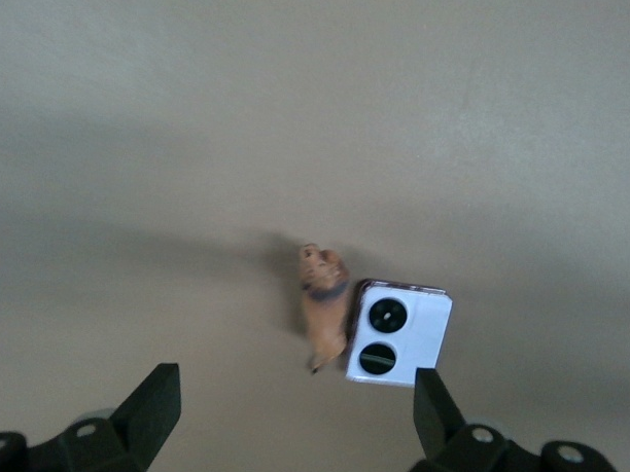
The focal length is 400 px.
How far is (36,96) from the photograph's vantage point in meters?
0.283

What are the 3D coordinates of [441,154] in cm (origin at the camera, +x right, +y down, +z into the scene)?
(9.5, -6.1, 29.9)

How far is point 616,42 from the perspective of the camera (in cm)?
28.2

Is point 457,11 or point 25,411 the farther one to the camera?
point 25,411

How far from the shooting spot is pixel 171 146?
0.962ft

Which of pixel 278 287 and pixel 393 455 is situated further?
pixel 393 455

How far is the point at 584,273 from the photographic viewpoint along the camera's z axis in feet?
1.067

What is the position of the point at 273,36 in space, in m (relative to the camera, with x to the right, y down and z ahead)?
(-0.029, -0.138, 0.277)

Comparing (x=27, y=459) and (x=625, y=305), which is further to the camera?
(x=625, y=305)

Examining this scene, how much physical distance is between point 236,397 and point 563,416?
0.300 metres

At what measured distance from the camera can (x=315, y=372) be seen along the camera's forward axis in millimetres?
342

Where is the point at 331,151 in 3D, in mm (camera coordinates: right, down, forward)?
(13, -63, 297)

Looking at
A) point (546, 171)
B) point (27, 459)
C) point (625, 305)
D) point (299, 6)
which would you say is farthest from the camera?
point (625, 305)

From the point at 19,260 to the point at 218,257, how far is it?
15.4 centimetres

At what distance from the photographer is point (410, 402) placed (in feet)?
1.154

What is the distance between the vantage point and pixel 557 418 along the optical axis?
0.359 meters

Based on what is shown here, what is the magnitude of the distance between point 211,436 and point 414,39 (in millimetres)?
365

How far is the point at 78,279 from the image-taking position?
12.46 inches

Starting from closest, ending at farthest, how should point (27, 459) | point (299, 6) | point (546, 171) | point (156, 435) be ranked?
point (27, 459), point (156, 435), point (299, 6), point (546, 171)

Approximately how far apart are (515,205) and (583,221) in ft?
0.196

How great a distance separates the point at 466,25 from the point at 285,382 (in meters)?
0.312

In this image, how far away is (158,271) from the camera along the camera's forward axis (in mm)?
317

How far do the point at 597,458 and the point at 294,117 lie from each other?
0.837ft
